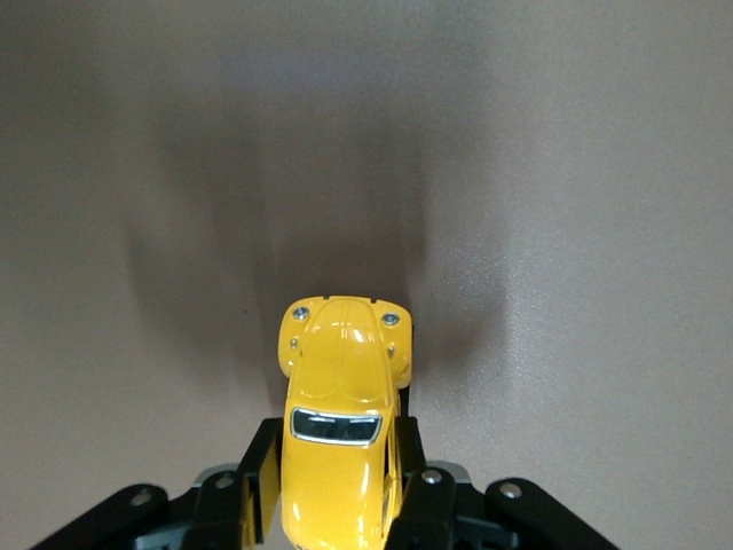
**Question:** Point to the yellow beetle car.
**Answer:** 341,425

